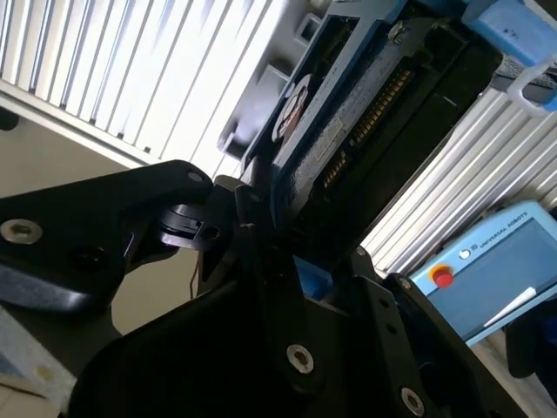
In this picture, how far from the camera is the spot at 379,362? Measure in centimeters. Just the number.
7.7
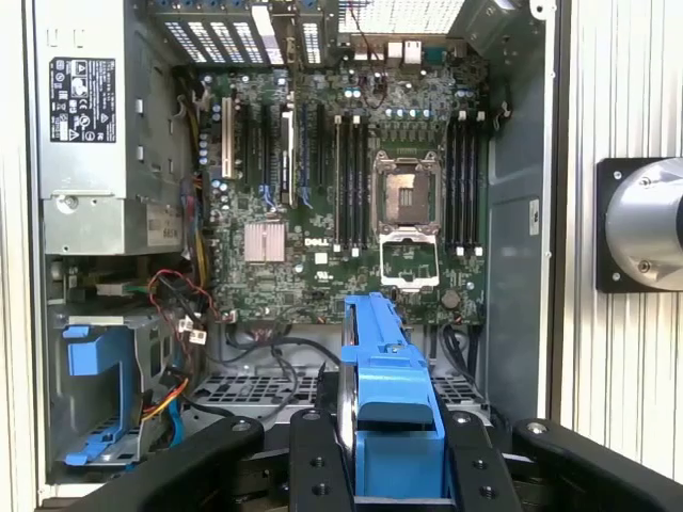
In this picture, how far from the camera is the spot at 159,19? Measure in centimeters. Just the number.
36.9
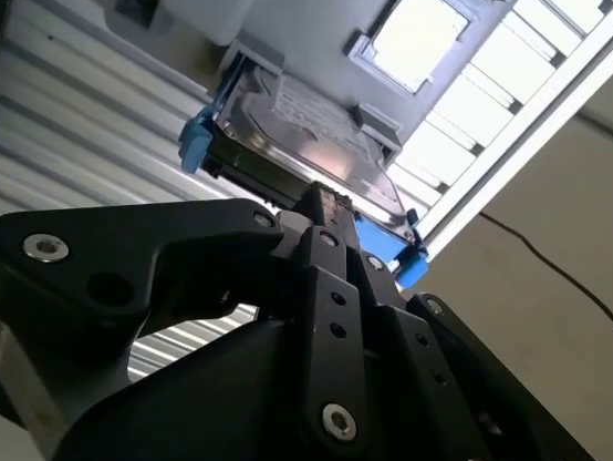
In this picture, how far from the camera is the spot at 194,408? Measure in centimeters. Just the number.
6.5
